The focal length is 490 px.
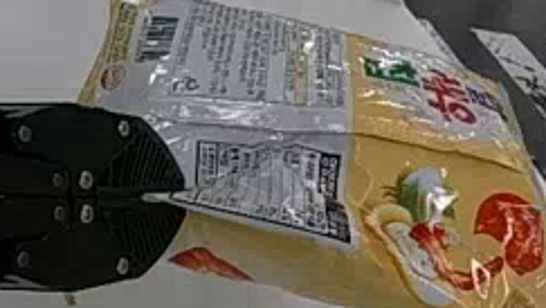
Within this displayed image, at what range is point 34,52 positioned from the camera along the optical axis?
41.3 cm

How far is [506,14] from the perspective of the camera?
10.231ft

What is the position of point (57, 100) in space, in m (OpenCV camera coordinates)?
(-0.158, -0.039, 0.389)

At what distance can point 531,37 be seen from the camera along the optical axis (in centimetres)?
300.0

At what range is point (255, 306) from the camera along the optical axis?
0.306m

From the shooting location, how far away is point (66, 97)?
1.286 feet

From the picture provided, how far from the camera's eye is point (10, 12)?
1.447 ft

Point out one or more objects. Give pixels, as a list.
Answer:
- yellow bag (437, 196)

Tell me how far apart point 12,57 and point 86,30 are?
7.0 cm

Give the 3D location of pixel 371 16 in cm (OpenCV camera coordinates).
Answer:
(13.2, -18.1, 65.0)

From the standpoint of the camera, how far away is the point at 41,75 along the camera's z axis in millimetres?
398

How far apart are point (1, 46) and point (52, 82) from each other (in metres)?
0.049

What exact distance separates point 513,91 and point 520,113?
193 mm

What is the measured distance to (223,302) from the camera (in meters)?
0.303
